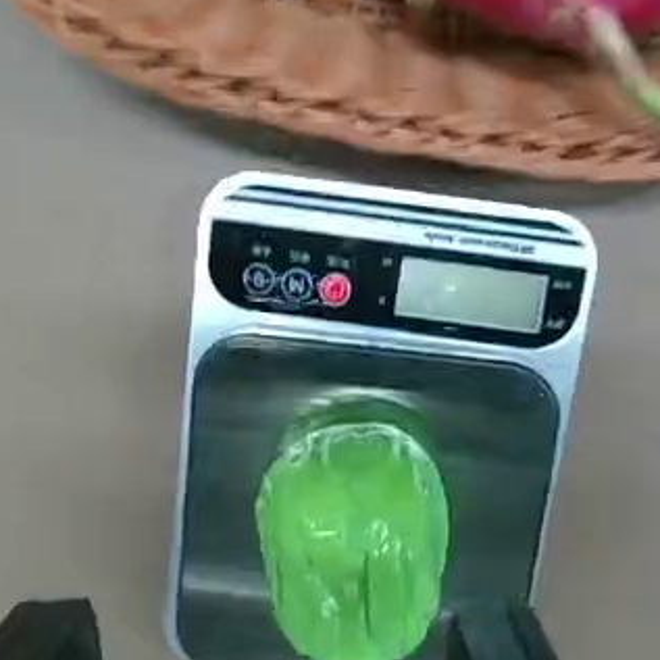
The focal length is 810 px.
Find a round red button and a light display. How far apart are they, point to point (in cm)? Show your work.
Round red button: pixel (334, 290), depth: about 30.1 cm
Light display: pixel (469, 294), depth: about 29.9 cm
Difference across the image: about 5.0 cm
Depth difference = 30.1 - 29.9 = 0.2 cm
Straight-line distance = sqrt(difference across the image^2 + depth difference^2) = sqrt(5.0^2 + 0.2^2) = 5.0 cm
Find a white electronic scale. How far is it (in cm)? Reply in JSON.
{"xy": [180, 550], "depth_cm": 32.1}
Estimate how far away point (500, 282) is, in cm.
29.8
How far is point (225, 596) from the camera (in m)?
0.324
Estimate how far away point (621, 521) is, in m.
0.336
